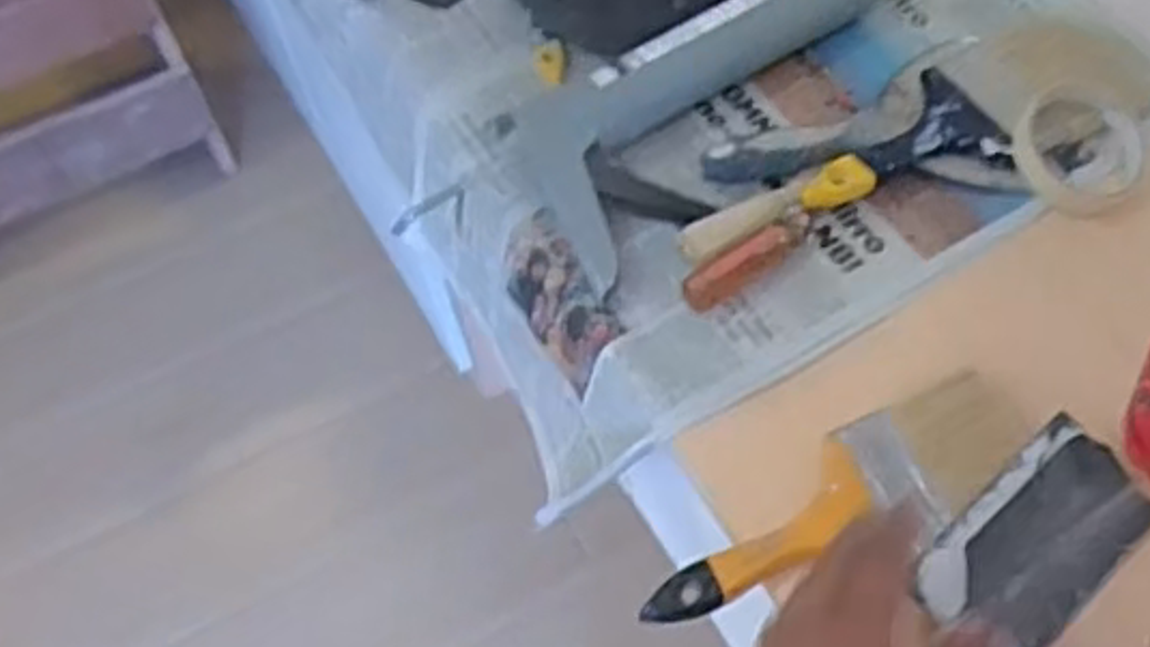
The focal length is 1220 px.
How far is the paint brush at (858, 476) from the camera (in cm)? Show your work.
Opposite edges: (643, 605), (1030, 426)
True size across the view ≈ 23.3 cm
Size in the image = √((1030 − 643)² + (605 − 426)²) = 426 px
Depth = focal length × true size ÷ size in the image = 1220 × 23.3 ÷ 426 = 66.7 cm
